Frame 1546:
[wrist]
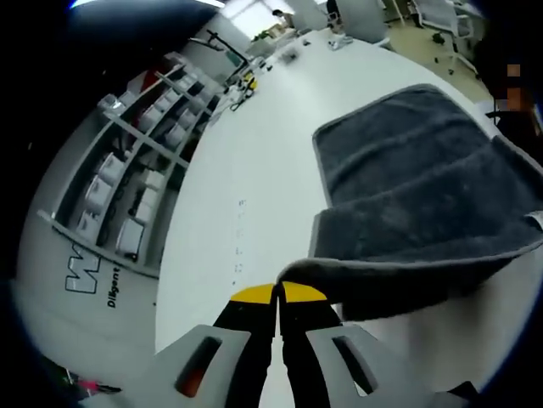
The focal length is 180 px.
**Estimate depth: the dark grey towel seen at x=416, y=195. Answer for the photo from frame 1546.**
18.6 cm

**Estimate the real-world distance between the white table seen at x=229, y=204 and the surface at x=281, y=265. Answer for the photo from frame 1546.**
26.2 cm

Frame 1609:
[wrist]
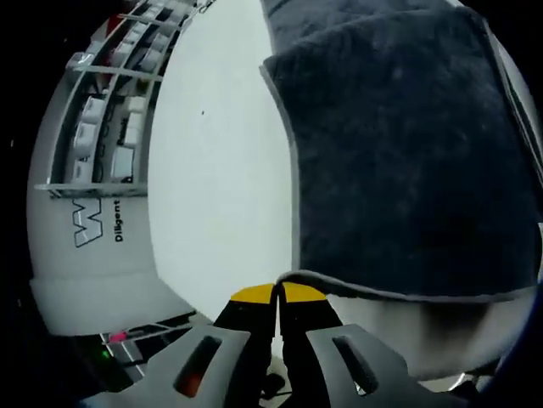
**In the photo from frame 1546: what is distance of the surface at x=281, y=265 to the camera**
29.7 cm

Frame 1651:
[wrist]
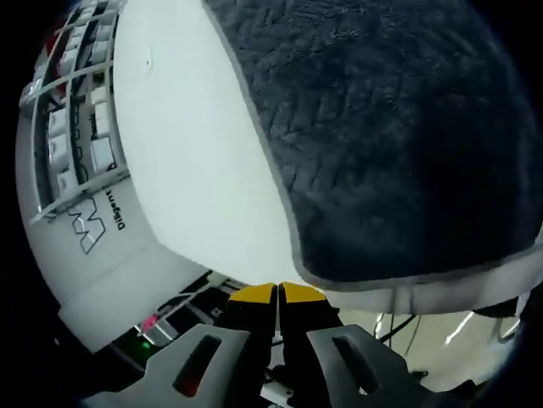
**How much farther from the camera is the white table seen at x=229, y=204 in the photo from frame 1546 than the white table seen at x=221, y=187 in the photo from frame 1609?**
20.0 cm

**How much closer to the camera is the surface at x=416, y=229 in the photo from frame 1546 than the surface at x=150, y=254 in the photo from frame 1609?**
174.0 cm

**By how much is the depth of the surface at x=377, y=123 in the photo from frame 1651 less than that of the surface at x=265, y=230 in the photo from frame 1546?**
26.9 cm

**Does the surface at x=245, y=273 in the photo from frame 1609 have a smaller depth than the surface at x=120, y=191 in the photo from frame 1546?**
Yep

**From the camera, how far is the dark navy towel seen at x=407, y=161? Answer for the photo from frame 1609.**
11.4 cm

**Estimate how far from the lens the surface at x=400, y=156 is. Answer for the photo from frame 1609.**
11.8 cm

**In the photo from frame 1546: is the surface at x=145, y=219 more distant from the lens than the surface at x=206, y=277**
Yep

